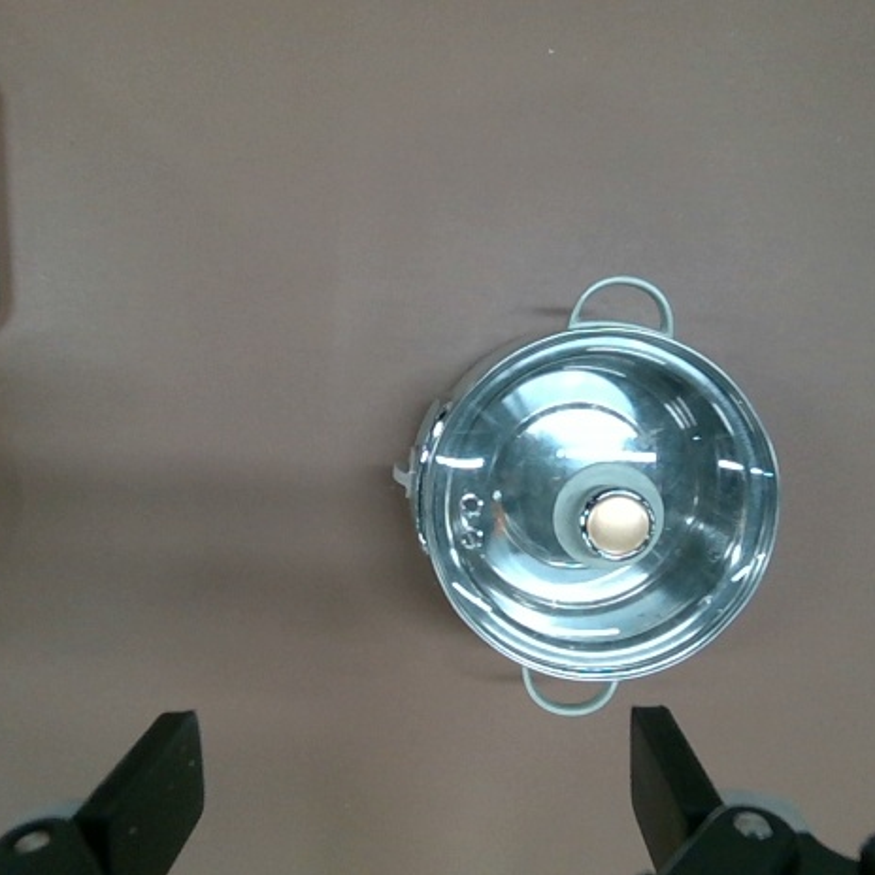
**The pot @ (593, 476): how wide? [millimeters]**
247 mm

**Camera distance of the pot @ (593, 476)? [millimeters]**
465 mm

